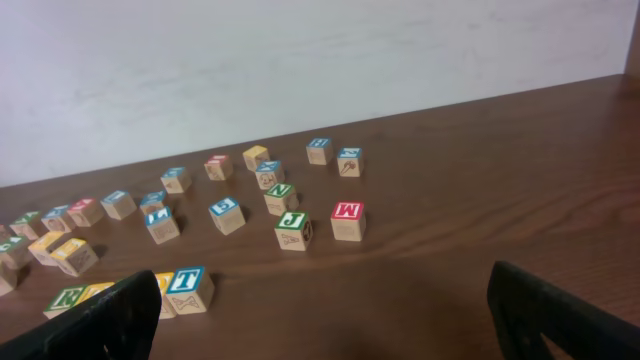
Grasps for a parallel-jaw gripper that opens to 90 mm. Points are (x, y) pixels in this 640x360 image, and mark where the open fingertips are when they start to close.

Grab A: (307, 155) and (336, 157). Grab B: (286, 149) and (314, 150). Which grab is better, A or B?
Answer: A

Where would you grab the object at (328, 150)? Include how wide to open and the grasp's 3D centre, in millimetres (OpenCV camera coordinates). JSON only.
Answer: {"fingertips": [[305, 156], [337, 156]], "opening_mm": 53, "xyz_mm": [7, -34, 504]}

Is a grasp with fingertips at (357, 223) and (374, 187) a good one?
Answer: No

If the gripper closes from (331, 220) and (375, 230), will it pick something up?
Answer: Yes

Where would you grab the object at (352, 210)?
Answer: [[327, 225], [375, 229]]

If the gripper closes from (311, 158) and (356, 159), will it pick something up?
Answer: No

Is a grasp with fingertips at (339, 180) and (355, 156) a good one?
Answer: Yes

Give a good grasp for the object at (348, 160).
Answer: [[327, 168], [377, 169]]

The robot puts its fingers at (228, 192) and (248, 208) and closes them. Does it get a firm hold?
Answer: No

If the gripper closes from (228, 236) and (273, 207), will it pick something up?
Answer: No

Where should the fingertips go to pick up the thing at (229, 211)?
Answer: [[209, 232], [247, 210]]

